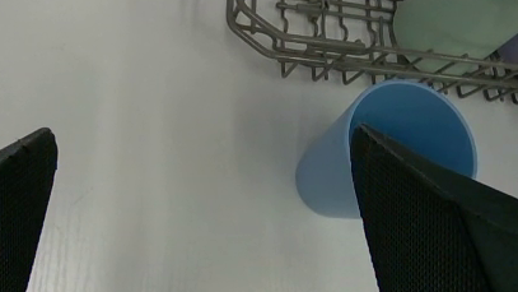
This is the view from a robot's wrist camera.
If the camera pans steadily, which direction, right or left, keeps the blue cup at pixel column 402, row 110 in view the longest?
Right.

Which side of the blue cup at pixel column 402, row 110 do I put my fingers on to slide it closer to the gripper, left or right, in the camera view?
Right.

